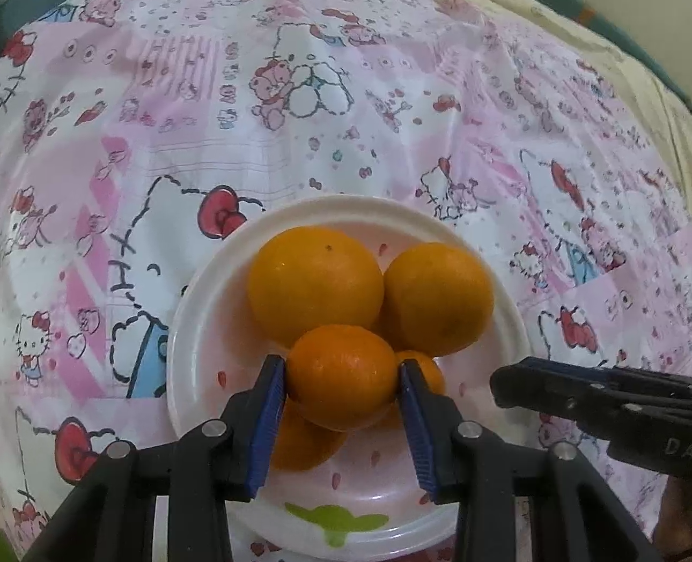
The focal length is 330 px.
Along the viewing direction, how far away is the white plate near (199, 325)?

approx. 14.7 centimetres

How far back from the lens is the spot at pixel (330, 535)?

approx. 12.0 centimetres

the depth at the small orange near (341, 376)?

approx. 10.4 centimetres

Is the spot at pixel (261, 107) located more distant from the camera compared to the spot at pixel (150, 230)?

yes

